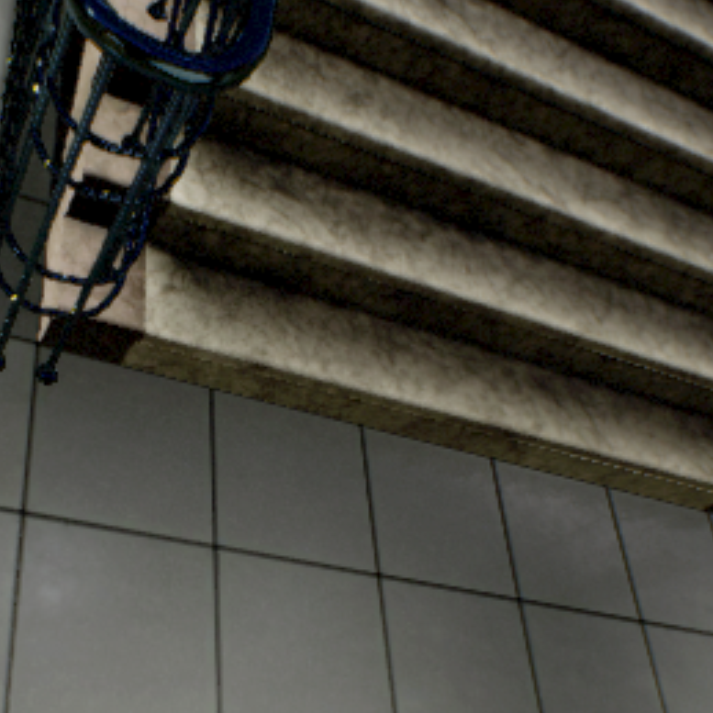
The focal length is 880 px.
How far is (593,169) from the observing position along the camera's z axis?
3.22 m

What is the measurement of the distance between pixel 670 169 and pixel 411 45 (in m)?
1.06

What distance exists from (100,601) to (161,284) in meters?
0.87

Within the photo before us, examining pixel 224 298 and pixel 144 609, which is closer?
pixel 144 609

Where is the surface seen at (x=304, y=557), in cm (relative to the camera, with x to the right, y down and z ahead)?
(-15, 55, 232)

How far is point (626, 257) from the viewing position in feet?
10.4

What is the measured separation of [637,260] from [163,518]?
187 cm

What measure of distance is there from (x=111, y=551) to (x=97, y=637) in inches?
8.7

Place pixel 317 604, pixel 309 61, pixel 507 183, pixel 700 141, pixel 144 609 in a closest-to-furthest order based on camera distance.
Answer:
pixel 144 609
pixel 317 604
pixel 309 61
pixel 507 183
pixel 700 141

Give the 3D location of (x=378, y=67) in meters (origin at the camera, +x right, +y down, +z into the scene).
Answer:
(0.03, -0.82, 2.82)

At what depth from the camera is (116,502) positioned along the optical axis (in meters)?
2.10

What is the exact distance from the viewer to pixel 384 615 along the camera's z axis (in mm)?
2360

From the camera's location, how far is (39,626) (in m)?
1.81

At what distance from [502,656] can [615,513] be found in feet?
2.78

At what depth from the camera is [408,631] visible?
238cm

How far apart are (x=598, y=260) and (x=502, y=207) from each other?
45cm

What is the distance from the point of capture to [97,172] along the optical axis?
7.26ft

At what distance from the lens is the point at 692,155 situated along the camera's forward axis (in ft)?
10.6

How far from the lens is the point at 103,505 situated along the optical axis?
2.08 meters

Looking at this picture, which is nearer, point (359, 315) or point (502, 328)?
point (359, 315)

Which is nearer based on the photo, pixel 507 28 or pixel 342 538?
pixel 342 538

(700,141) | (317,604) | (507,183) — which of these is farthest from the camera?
(700,141)

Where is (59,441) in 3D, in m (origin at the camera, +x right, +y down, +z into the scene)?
(-0.75, 0.21, 2.11)
